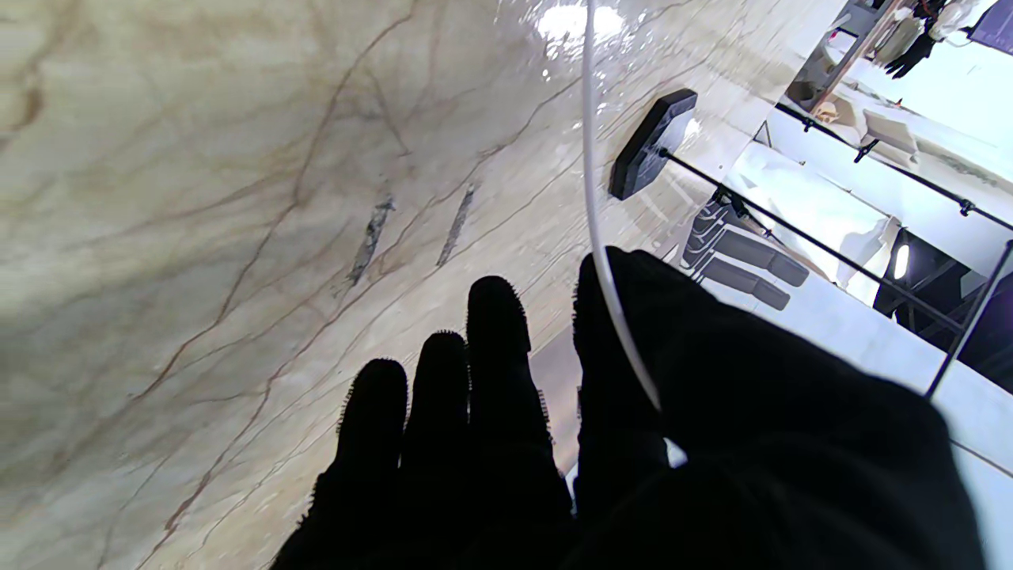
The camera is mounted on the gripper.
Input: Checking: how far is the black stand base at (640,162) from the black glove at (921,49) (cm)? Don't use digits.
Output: Two hundred fifty centimetres.
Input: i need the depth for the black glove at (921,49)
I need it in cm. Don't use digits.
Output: One hundred eighty-seven centimetres.
